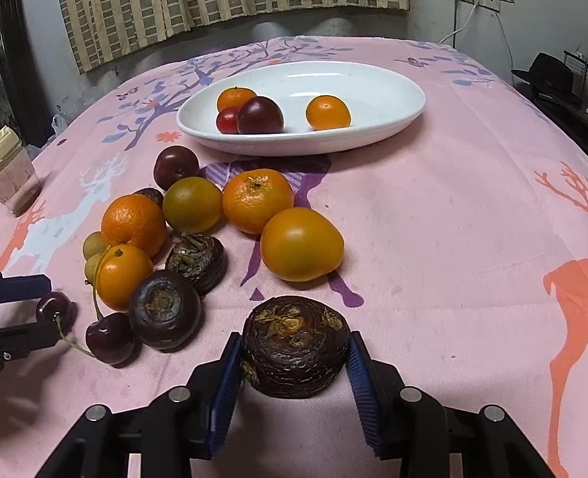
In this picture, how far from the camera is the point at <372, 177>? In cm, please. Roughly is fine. 20 cm
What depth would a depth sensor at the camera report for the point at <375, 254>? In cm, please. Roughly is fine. 16 cm
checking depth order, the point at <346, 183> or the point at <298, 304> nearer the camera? the point at <298, 304>
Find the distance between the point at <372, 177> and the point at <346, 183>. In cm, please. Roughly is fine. 2 cm
